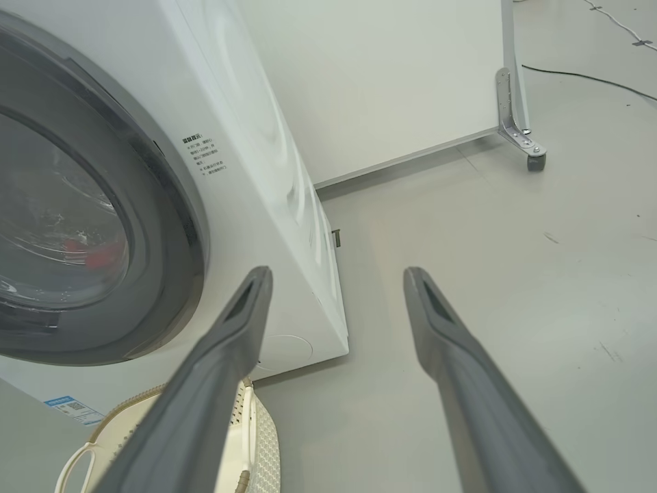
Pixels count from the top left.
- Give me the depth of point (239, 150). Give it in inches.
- 14.1 in.
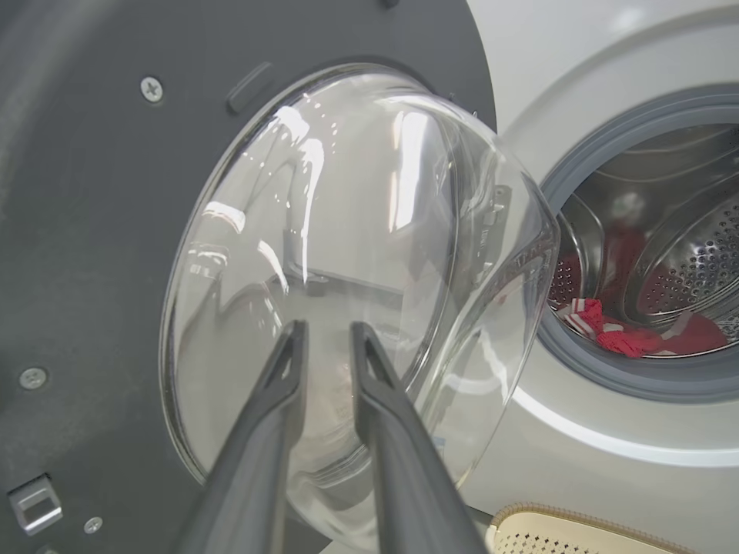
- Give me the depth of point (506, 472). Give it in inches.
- 20.8 in.
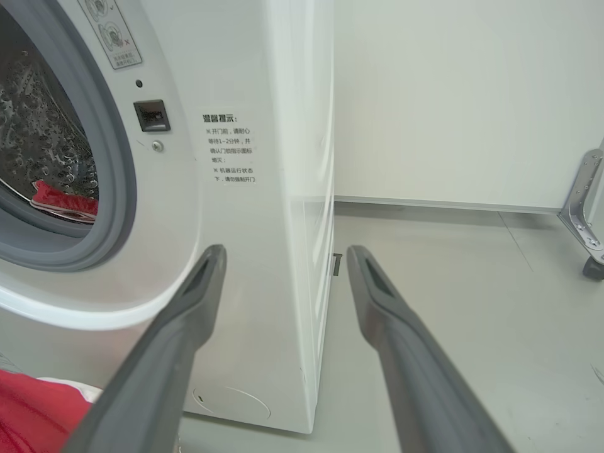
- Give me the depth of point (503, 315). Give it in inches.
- 24.2 in.
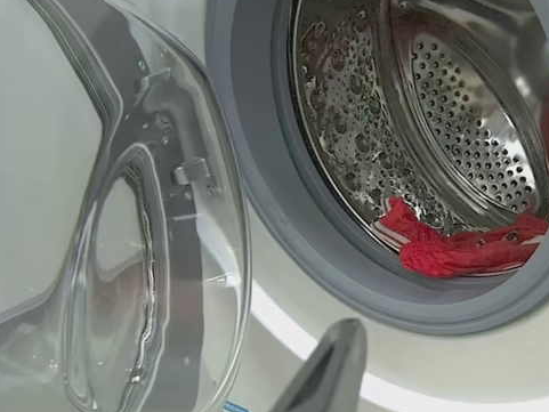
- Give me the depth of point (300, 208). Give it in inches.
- 19.4 in.
